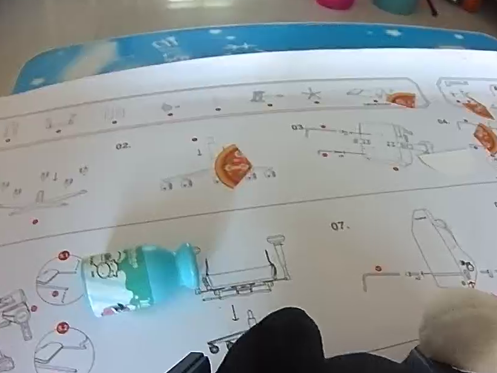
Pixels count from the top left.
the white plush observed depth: 12.7 centimeters
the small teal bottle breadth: 3.1 centimeters
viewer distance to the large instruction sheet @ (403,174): 33.0 centimeters
